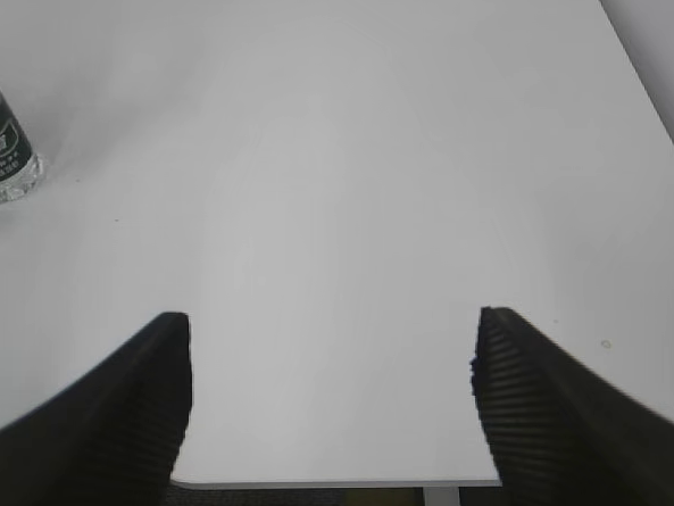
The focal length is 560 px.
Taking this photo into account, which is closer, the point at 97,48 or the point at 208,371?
the point at 208,371

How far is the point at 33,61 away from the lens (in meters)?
0.548

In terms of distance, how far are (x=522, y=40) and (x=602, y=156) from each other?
17.5 centimetres

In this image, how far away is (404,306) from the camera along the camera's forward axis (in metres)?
0.403

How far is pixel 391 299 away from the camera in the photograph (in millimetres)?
406

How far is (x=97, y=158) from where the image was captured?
18.78 inches

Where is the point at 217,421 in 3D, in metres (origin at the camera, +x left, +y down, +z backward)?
(0.074, 0.105, -0.354)

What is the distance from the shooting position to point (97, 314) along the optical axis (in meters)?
0.394

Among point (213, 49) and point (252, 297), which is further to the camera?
point (213, 49)

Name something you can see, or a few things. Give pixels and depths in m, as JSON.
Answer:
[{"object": "bottle", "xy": [1, 148], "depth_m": 0.410}]

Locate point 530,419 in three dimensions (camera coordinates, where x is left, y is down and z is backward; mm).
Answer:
(-32, 28, -95)

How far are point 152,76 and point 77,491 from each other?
0.530 m

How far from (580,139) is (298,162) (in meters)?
0.257

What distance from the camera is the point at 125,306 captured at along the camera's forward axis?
0.398m

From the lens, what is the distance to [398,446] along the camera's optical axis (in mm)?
348

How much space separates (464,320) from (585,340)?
8.4 cm

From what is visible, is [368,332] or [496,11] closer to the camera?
[368,332]

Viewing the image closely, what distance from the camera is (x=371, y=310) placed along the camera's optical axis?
400mm
